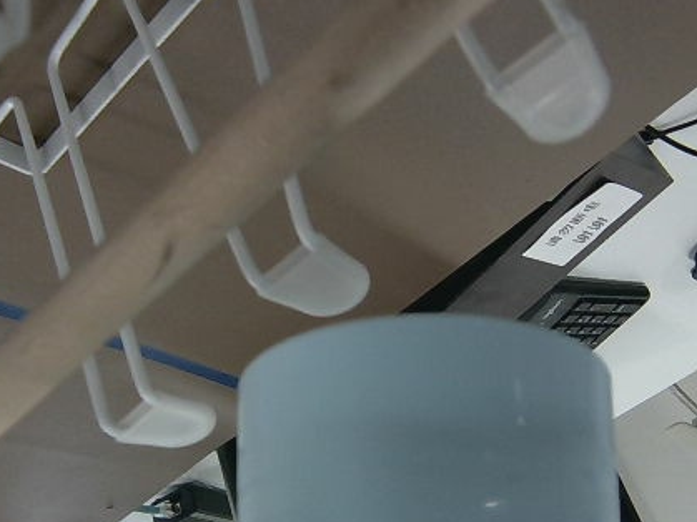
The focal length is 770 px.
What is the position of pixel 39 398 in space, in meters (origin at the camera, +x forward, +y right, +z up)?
(0.147, -0.059, -0.026)

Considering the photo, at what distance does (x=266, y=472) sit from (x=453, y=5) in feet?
0.249

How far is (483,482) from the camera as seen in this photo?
4.22 inches

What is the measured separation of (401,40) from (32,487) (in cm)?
51.4

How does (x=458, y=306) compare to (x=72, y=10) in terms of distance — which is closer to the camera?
(x=72, y=10)

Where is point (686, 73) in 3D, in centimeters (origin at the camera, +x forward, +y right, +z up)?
(40.2, 17.5, 9.7)

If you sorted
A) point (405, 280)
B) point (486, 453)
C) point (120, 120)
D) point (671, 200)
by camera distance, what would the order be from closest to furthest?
point (486, 453)
point (120, 120)
point (405, 280)
point (671, 200)

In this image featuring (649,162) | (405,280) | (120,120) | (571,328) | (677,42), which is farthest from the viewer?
(571,328)

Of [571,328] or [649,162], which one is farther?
[571,328]

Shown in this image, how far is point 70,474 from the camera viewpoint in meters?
0.531

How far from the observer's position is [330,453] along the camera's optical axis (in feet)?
0.370

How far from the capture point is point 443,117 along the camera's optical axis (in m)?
0.374

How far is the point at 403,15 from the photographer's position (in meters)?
0.107

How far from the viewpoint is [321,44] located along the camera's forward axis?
112 mm

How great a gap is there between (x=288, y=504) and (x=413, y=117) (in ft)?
0.904

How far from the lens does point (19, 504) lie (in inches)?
21.36

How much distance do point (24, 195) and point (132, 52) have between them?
0.087 metres

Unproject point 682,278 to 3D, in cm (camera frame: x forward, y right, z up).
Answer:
(81.0, 35.3, -1.9)

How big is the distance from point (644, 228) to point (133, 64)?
0.547 meters

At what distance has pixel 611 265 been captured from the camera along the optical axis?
74.3 cm

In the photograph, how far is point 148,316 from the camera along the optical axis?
423mm

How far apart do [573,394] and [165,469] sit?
49.9cm
